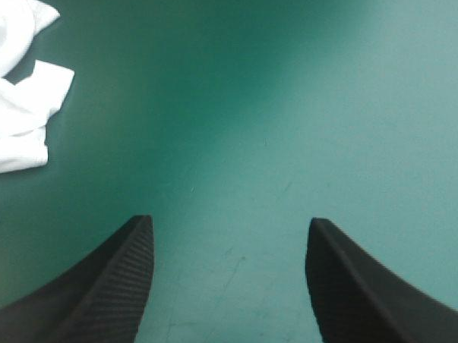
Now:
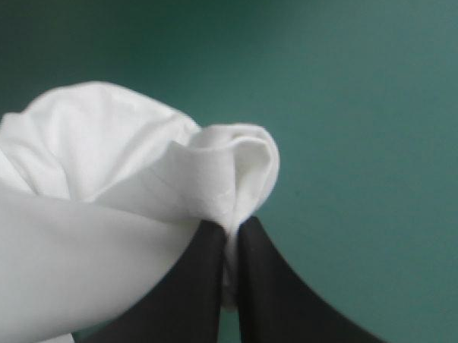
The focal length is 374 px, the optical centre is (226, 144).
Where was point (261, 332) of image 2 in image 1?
on the gripper
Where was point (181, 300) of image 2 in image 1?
on the gripper
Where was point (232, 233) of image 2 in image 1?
moved
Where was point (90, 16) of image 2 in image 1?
[160, 64]
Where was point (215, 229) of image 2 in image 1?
on the gripper
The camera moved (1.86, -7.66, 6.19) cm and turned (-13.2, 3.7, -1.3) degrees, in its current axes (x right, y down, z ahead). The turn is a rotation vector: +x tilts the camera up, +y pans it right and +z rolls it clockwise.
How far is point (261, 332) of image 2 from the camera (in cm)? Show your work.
Same point in image 1: it moves with the camera, so can't triangulate
Estimated depth ≈ 6.3 cm
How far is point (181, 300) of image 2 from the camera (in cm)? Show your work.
Same point in image 1: it moves with the camera, so can't triangulate
Estimated depth ≈ 7.3 cm
